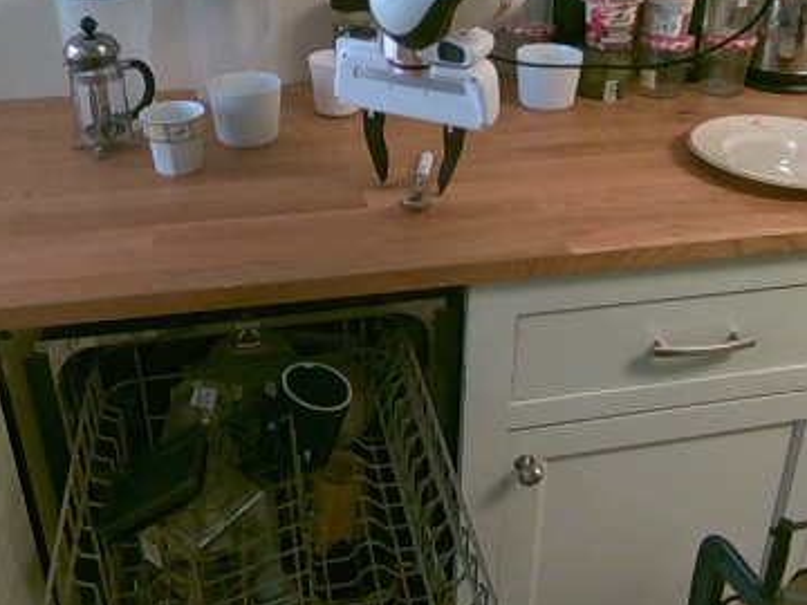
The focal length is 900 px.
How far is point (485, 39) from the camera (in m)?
0.998
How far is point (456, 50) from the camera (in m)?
0.969
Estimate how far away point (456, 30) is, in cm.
87.2
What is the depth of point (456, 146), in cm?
105.1
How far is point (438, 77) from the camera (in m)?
1.013
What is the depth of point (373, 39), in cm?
104.7
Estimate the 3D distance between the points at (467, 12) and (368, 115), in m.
0.257
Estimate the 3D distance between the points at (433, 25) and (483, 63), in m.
0.172
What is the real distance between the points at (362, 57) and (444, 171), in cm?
16.6
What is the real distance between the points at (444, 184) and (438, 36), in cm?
26.5
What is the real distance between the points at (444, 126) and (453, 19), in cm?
21.2
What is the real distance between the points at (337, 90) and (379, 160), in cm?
10.0
